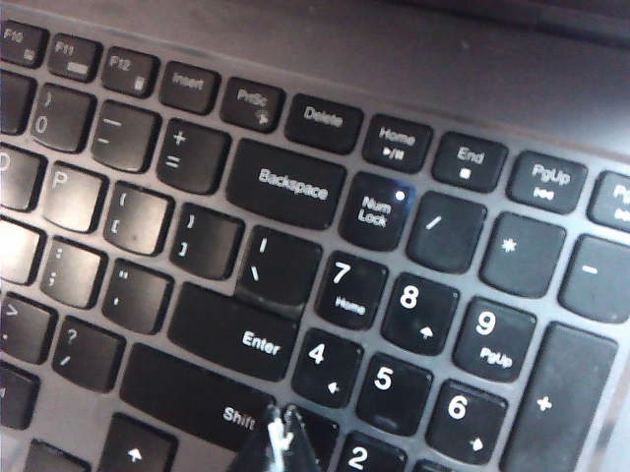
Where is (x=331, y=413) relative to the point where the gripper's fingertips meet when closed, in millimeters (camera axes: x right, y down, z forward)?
(11, 3, 6)

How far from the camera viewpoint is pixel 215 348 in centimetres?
10.8

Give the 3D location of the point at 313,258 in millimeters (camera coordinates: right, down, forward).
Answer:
(-2, 5, 102)

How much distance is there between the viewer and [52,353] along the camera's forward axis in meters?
0.118

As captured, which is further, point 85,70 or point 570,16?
point 85,70

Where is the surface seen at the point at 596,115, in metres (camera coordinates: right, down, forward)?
(0.055, -0.024, 0.089)

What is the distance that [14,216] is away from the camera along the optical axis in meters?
0.120

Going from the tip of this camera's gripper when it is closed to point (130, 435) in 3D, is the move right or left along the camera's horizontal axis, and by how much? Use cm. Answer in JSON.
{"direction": "left", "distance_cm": 3.9}

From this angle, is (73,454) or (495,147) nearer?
(495,147)

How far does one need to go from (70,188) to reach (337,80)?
73mm

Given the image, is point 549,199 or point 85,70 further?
point 85,70

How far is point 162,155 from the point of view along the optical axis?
109 millimetres

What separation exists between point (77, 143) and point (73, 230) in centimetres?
2.2

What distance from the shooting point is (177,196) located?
110 mm

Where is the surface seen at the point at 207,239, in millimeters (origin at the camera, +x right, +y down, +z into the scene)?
(-27, 1, 107)

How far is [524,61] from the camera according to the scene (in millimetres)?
91

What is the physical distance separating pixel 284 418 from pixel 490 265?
57 millimetres

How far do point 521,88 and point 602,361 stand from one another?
5.7 cm

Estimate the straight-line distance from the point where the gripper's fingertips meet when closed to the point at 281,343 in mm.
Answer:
14

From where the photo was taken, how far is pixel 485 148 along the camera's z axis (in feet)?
0.307

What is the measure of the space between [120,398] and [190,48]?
3.47 inches

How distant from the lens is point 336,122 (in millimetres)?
100

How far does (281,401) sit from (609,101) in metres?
0.094

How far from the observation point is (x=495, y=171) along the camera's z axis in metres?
0.093
